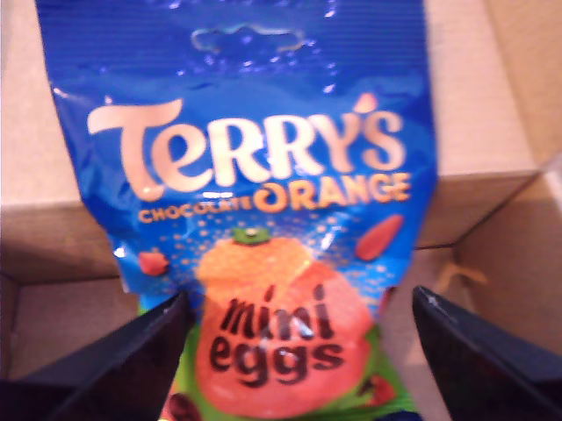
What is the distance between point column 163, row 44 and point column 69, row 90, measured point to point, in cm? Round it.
3
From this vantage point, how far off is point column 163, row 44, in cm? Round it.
11
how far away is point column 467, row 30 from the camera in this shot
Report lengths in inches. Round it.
5
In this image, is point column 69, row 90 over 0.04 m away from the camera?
Yes
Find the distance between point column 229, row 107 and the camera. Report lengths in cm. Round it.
10
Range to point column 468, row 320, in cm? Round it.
10
